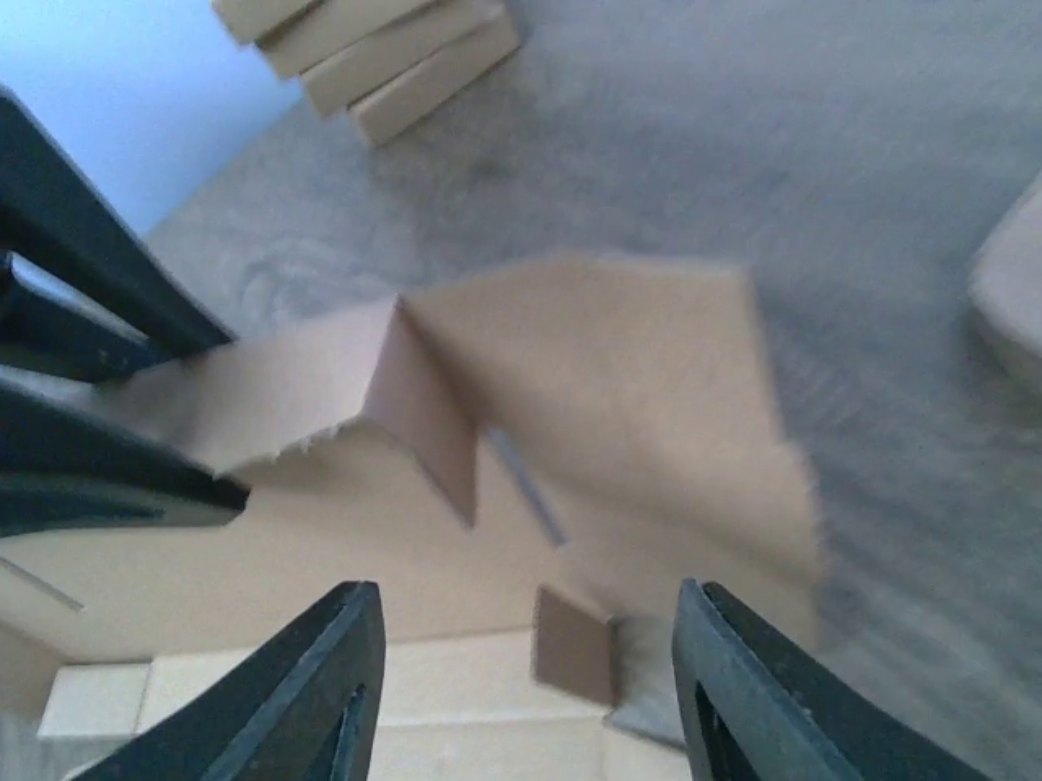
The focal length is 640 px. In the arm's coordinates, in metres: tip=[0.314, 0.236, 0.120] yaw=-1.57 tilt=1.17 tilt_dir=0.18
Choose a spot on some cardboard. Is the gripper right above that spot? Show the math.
Cardboard: at (402, 101)
Where the gripper would land: (687, 750)
Offset right in the image ~ -0.130 m
Offset up in the image ~ 0.417 m
Image right, in the arm's axes = (cos(yaw), sin(yaw)) = (cos(-1.57), sin(-1.57)) = (0.001, -1.000)
Image up, in the arm's axes = (-sin(yaw), cos(yaw)) = (1.000, 0.001)
Move = offset right * image right + offset up * image up = -0.130 * (0.001, -1.000) + 0.417 * (1.000, 0.001) = (0.417, 0.130) m
New position = tip + move = (0.314, 0.236) + (0.417, 0.130) = (0.731, 0.366) m
Distance to move = sqrt(0.417**2 + 0.130**2) = 0.437 m
Lined up (within 0.02 m)? 0.437 >= 0.02, so no
